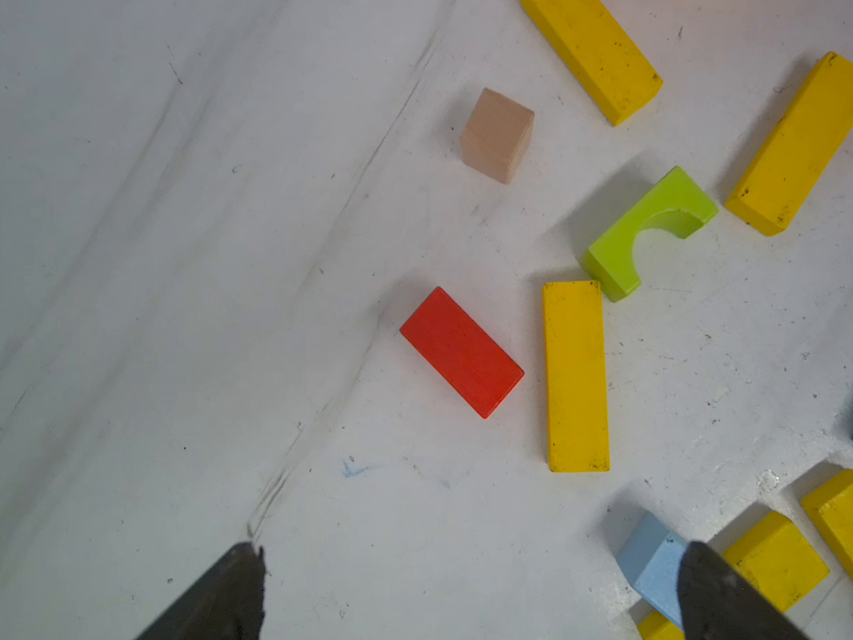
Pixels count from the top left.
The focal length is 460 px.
With a tolerance of 1 cm, is the gripper pointed at the red block?
1. No
2. Yes
1

Would the hand remain short of the red block following a 6 cm forward move along its axis?
1. Yes
2. No
1

